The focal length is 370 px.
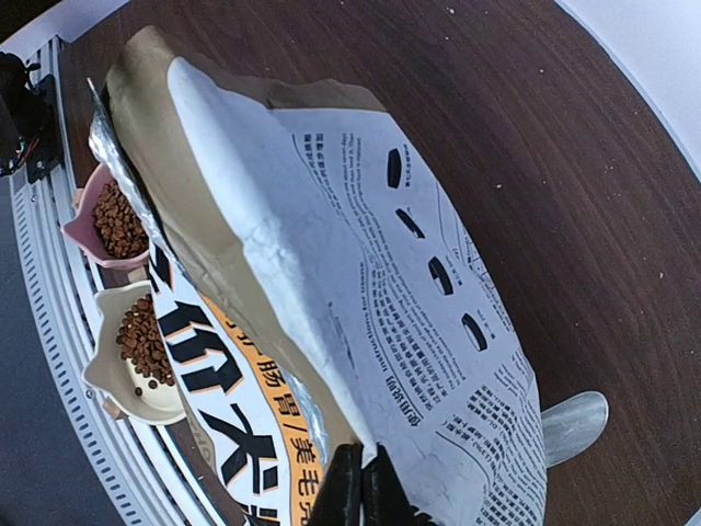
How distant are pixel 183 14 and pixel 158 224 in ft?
1.676

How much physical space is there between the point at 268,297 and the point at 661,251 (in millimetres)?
448

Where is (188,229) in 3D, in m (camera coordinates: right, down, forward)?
(-0.041, -0.008, 0.084)

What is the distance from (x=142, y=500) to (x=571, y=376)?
465 mm

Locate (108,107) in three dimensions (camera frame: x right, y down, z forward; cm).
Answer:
(-6.7, -4.2, 8.0)

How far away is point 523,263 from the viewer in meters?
0.334

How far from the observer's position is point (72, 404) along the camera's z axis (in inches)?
12.49

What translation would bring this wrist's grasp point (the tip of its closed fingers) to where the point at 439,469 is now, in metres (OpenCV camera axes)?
(0.024, 0.010, 0.009)

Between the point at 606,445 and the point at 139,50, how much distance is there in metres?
0.460

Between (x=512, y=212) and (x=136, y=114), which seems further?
(x=512, y=212)

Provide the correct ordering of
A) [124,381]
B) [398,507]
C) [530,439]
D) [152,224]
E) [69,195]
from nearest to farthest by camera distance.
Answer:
[398,507] → [152,224] → [530,439] → [124,381] → [69,195]

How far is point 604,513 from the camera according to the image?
27.9 cm

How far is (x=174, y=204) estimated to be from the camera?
83mm

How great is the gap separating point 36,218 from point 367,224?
0.483 m

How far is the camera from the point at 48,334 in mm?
333

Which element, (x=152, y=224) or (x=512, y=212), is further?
(x=512, y=212)

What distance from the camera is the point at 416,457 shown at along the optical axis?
0.099m

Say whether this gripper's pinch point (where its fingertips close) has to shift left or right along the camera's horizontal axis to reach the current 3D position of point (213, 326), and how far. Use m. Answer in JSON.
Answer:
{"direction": "left", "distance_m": 0.054}

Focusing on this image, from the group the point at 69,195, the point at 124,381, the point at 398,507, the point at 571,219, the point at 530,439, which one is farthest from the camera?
the point at 69,195

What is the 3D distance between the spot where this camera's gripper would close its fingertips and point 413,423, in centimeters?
2.2

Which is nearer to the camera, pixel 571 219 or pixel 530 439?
pixel 530 439

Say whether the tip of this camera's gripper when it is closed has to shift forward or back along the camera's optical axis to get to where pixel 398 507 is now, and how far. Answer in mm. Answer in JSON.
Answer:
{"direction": "back", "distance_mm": 30}

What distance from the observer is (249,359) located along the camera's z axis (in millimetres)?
123

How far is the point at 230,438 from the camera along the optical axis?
0.137 m

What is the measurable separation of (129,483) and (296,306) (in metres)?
0.395

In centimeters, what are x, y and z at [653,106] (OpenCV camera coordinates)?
(41.0, -21.2, 36.8)

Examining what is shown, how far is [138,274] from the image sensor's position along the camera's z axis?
301 mm
